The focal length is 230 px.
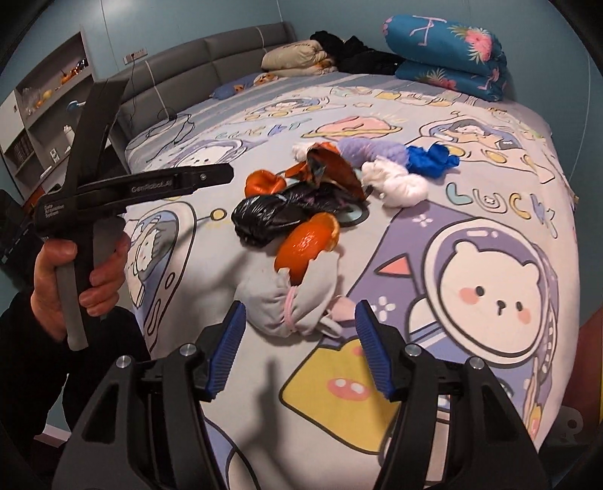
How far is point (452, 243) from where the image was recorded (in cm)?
18.8

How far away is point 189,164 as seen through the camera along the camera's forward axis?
0.470 m

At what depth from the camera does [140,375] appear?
0.201 ft

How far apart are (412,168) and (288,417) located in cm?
31.1

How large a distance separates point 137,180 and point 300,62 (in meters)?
1.870

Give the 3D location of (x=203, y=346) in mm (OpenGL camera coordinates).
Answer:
(-39, -41, -80)

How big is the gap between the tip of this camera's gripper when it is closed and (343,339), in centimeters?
4.4

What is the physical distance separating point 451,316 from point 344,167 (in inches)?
6.86

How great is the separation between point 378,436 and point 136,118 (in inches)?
78.71

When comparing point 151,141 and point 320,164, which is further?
point 151,141

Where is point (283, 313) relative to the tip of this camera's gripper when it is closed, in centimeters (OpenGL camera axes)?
(-1.2, -0.8, -1.6)

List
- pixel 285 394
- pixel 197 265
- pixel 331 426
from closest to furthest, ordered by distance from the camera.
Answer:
pixel 331 426, pixel 285 394, pixel 197 265

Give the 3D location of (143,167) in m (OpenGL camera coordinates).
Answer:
(-0.621, 0.303, -0.720)

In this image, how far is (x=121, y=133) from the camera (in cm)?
117.4

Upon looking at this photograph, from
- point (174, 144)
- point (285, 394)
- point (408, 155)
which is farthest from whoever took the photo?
point (174, 144)

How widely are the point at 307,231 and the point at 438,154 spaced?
0.749 ft

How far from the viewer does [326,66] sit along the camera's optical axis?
142.0cm

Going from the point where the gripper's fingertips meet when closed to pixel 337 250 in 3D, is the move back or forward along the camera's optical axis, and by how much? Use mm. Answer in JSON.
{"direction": "forward", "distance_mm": 84}

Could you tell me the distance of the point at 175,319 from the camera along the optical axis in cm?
19.5

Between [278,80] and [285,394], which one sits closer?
[285,394]

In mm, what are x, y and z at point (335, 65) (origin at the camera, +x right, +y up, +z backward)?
(274, 1440, -1438)

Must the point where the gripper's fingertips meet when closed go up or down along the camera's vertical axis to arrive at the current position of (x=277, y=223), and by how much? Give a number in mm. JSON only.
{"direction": "up", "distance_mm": 56}

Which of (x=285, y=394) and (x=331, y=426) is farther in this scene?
(x=285, y=394)

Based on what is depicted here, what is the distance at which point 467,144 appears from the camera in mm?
316

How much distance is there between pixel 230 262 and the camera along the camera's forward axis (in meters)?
0.223

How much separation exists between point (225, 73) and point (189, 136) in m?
1.206

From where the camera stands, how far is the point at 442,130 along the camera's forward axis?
0.371 metres
